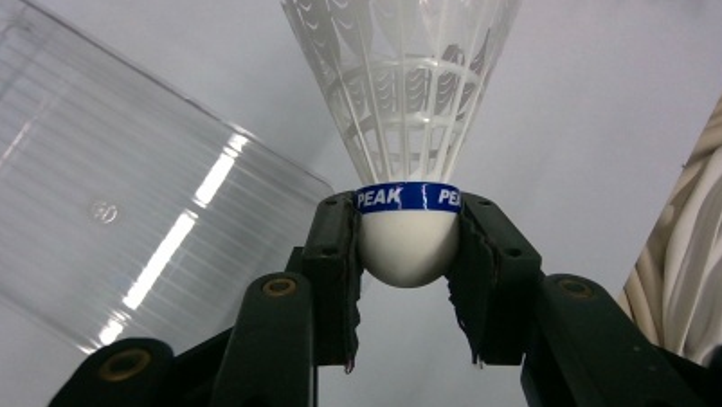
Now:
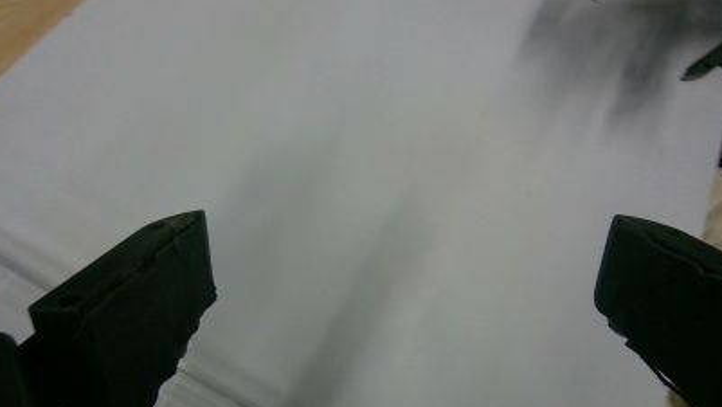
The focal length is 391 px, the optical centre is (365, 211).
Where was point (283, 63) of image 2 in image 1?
out of view
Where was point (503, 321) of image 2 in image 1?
[523, 161]
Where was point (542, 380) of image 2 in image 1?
[549, 213]
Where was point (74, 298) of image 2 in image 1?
on the gripper
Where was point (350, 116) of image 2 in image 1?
out of view
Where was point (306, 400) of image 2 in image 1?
hidden
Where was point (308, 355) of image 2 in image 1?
[348, 175]
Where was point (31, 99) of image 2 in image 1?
out of view
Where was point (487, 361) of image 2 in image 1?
[504, 193]
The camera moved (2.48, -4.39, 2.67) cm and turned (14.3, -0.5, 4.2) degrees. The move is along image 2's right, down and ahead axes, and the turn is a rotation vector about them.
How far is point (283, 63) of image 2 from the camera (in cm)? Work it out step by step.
Same point in image 1: out of view, so can't triangulate
Estimated depth ≈ 30.4 cm
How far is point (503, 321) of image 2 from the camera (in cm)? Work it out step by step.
Same point in image 1: (523, 161)
Lens distortion: small
With the camera's turn undone = (523, 161) rotated by (-14.3, 0.5, -4.2) degrees = (526, 247)
Disparity in y = 247 − 321 = -74 px
Pixels from centre = 247 − 211 = 36 px
Depth = (focal length × move down − pixels from centre × move ahead) ÷ disparity = (391 × (-4.39) − 36 × 2.67) ÷ (-74) = (-1716.49 − 96.12) ÷ (-74) = -1812.61 ÷ (-74) = 24.5 cm
